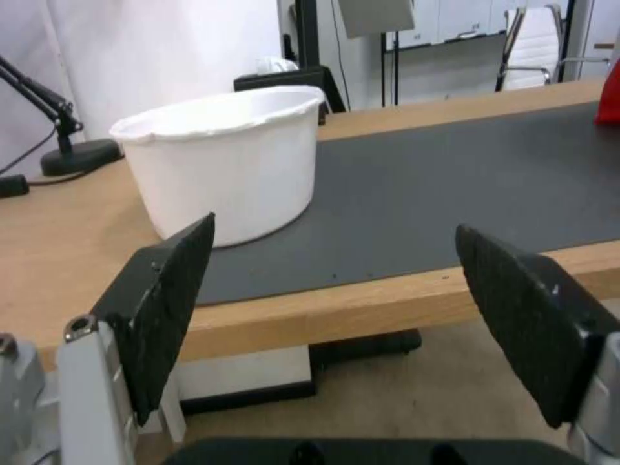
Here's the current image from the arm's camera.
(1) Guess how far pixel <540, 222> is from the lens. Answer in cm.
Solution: 28.4 centimeters.
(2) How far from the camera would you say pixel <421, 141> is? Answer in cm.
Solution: 51.7 centimeters.
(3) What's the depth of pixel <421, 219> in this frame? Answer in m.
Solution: 0.313 meters.
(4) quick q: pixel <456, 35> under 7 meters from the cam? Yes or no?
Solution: Yes.
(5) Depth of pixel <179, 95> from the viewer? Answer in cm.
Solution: 81.2 centimeters.
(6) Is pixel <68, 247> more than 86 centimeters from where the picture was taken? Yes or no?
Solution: No.
